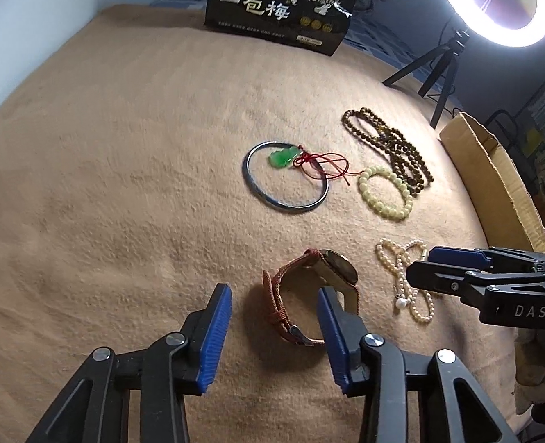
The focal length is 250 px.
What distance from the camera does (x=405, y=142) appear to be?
0.855 feet

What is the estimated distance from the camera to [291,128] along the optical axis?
22.8 centimetres

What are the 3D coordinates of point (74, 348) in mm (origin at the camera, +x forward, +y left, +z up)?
(97, 113, -71)

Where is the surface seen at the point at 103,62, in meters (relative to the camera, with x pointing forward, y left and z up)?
(0.215, 0.211, 0.201)

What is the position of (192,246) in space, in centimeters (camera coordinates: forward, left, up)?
(14.8, 4.9, -1.5)

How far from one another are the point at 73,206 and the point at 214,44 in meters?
0.290

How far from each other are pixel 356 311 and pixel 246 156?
0.139m

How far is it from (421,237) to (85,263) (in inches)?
10.55

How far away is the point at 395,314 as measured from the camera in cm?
16.2

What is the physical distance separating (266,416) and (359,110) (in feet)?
1.081

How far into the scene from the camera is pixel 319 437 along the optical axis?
0.109 meters

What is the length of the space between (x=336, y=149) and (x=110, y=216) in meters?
0.201

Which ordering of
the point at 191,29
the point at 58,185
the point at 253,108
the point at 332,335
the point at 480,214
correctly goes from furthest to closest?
1. the point at 191,29
2. the point at 480,214
3. the point at 253,108
4. the point at 58,185
5. the point at 332,335

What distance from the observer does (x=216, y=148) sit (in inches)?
7.50

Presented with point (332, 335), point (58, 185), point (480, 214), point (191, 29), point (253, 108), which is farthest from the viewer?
point (191, 29)

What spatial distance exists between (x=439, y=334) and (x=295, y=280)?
0.454 ft

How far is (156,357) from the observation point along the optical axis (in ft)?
0.213

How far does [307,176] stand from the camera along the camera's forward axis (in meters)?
0.201

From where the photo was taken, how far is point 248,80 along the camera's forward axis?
254 millimetres

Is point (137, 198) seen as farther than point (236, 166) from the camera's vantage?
No

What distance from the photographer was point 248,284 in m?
0.147

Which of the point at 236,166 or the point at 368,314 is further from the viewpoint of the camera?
the point at 236,166

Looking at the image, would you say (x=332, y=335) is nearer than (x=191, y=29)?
Yes
